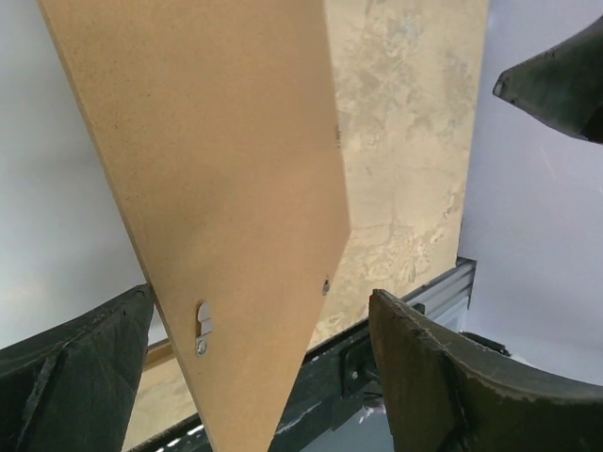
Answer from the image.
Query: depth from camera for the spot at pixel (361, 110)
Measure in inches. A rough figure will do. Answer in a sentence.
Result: In camera coordinates, the spot at pixel (361, 110) has a depth of 17 in.
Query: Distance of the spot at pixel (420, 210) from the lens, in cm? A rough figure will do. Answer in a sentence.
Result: From the viewpoint of this photo, the spot at pixel (420, 210) is 57 cm away.
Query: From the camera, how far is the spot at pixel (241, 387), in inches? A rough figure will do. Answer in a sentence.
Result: The spot at pixel (241, 387) appears at a camera distance of 8 in.
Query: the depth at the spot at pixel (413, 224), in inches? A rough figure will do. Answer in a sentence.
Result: From the viewpoint of this photo, the spot at pixel (413, 224) is 22 in away.
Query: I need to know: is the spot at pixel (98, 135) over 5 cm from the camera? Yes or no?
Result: yes
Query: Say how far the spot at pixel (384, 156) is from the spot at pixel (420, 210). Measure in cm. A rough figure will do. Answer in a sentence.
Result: The spot at pixel (384, 156) and the spot at pixel (420, 210) are 13 cm apart.
